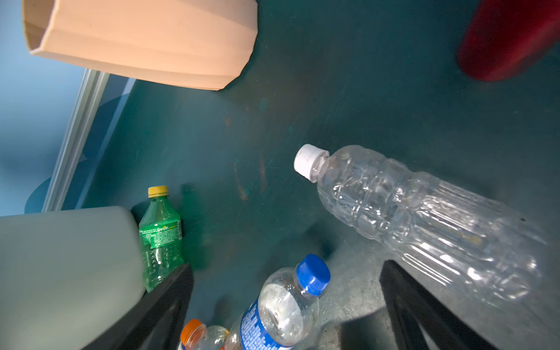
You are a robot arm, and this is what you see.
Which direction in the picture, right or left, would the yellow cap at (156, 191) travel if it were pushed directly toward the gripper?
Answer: Right.
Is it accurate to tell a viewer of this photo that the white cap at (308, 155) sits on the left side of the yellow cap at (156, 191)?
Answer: No.
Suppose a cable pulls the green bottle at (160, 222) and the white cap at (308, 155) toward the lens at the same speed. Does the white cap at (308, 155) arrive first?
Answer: Yes.
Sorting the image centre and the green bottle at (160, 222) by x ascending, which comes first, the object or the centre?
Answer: The object.
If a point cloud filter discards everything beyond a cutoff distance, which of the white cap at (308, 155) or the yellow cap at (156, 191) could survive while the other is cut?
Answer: The white cap.
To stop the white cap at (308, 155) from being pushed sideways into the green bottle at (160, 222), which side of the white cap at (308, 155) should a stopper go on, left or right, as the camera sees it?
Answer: Left.
